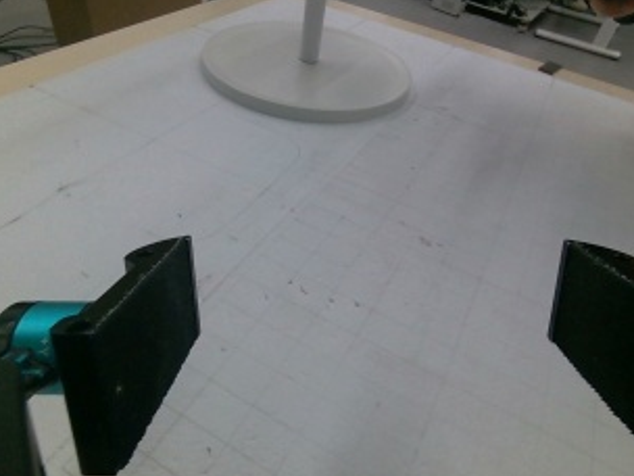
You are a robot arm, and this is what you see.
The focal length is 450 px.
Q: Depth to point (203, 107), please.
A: Maybe 38.3 centimetres.
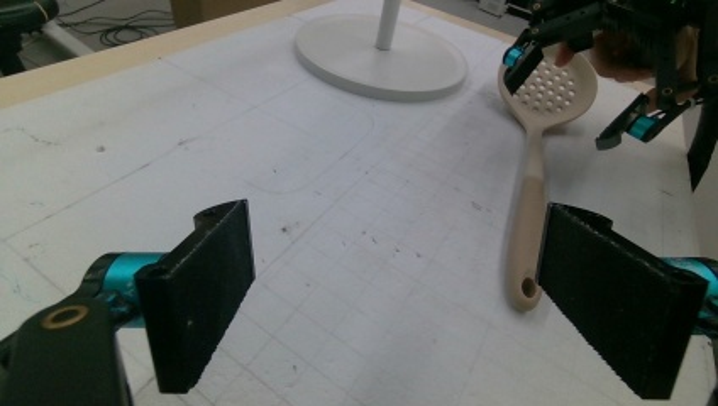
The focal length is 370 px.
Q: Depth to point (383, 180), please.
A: Maybe 28.9 centimetres.
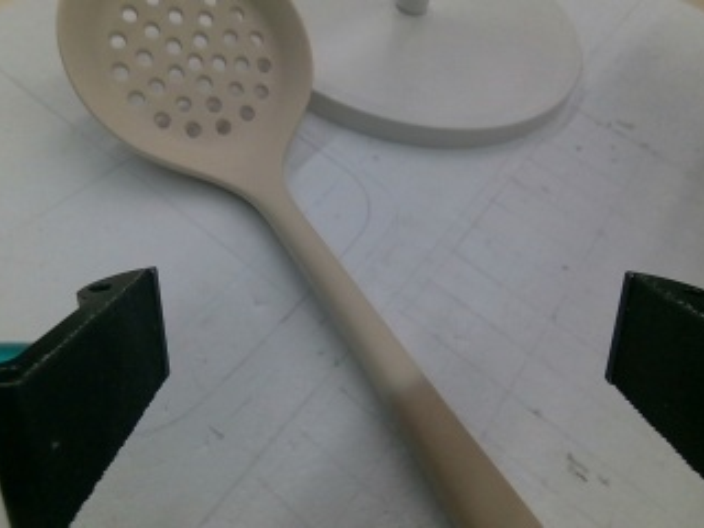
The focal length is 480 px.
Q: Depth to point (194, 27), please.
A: Maybe 20.7 centimetres.
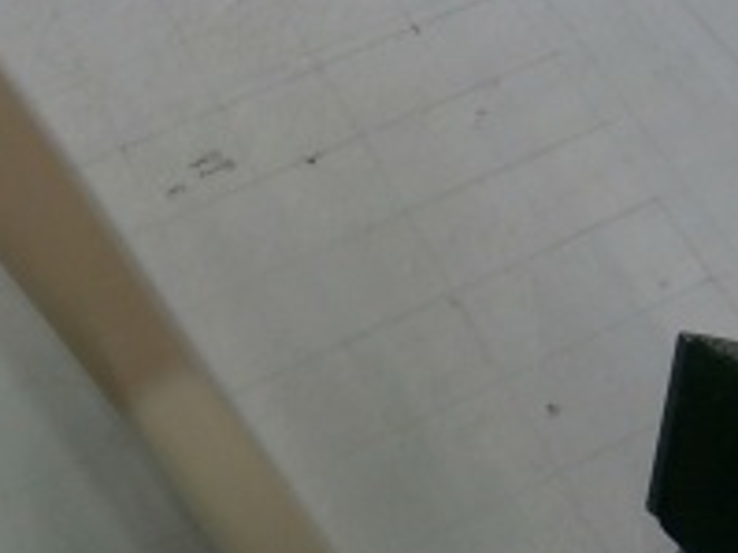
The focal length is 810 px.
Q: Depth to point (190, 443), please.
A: Maybe 13.8 centimetres.
